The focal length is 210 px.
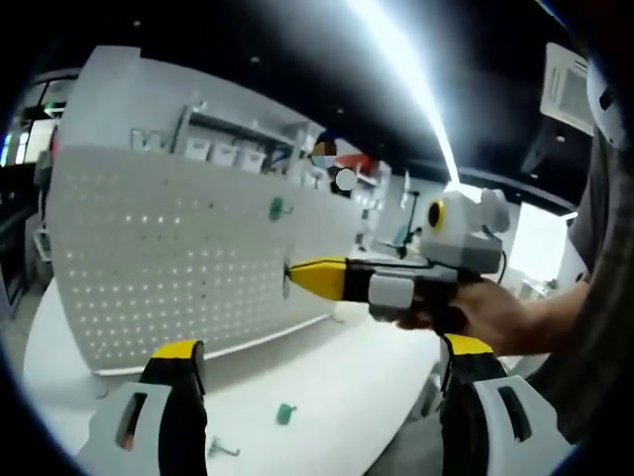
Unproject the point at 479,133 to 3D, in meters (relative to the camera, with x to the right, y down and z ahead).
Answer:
(2.636, -1.802, 2.367)

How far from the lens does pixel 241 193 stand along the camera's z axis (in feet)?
1.047

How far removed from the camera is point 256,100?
2.490 meters

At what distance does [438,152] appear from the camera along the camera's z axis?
370.8cm

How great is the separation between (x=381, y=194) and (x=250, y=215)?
522.6 centimetres

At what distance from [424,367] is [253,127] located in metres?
2.593

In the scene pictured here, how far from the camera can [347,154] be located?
13.632 feet

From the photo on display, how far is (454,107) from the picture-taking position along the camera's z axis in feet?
6.765

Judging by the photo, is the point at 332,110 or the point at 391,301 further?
the point at 332,110

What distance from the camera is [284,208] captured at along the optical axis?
400mm

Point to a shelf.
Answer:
(223, 139)

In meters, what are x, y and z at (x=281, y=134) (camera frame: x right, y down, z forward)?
(-0.610, -1.728, 3.015)

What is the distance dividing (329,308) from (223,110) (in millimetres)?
2846

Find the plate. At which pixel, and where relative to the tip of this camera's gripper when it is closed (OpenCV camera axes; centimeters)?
[149,258], offset (-24.1, -2.8, 10.3)

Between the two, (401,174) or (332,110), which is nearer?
(332,110)

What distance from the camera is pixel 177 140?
151.6 cm

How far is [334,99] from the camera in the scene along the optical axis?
272.6 centimetres

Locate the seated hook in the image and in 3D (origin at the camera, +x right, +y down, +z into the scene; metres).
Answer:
(277, 208), at (-0.079, -0.064, 0.386)

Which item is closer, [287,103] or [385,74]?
[385,74]

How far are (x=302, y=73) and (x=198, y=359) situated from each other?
3140mm
